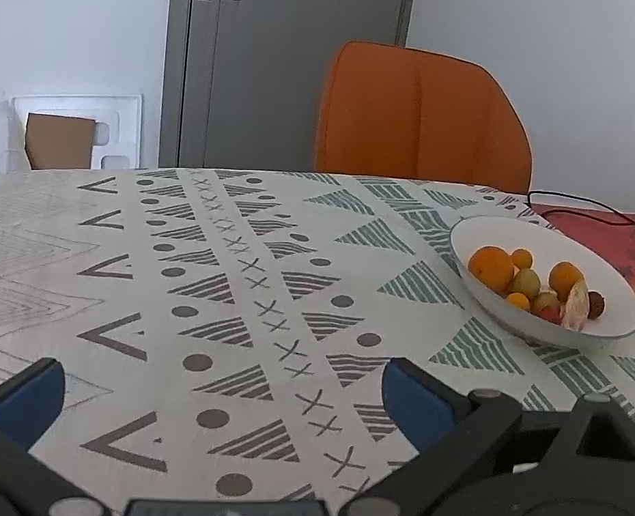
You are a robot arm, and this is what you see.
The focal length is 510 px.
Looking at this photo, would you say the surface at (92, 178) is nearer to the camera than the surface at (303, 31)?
yes
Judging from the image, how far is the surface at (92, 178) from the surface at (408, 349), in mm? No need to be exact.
380 millimeters
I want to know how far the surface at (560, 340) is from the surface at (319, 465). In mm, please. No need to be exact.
225 millimeters
